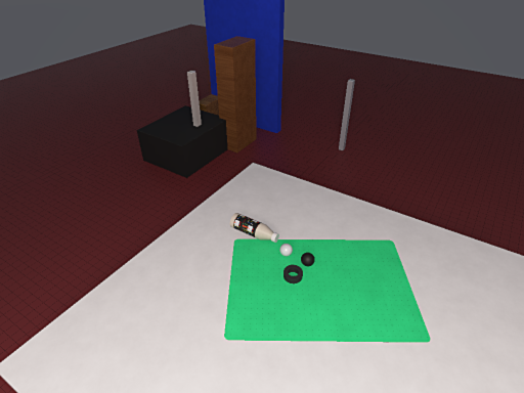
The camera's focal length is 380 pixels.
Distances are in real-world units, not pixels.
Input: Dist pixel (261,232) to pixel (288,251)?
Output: 10.9 cm
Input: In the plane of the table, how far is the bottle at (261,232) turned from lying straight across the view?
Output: 33°
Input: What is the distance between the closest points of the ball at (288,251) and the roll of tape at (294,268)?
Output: 4.3 cm
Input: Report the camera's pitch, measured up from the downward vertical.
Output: 53°
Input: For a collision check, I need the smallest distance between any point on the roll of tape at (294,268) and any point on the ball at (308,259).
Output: 1.7 cm
